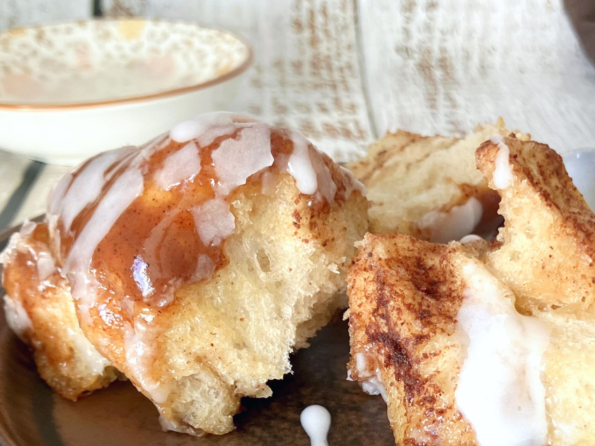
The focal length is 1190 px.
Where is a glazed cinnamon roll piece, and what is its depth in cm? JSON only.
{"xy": [203, 260], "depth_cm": 23.9}
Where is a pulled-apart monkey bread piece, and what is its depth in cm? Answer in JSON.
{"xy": [516, 325], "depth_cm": 22.8}
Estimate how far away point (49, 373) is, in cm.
26.0
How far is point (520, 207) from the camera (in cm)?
24.2
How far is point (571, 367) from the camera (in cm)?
22.4
